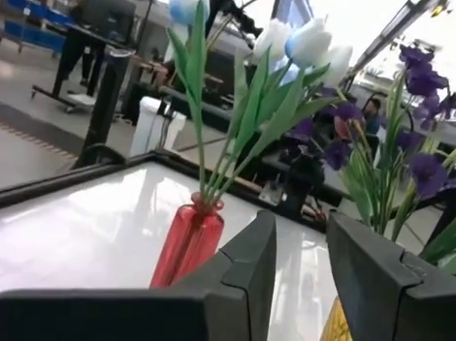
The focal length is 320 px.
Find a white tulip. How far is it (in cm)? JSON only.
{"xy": [308, 44], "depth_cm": 29.7}
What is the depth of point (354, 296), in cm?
8.1
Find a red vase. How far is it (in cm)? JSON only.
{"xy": [196, 230], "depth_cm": 32.0}
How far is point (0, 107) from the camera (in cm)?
320.1
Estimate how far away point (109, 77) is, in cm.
233.1
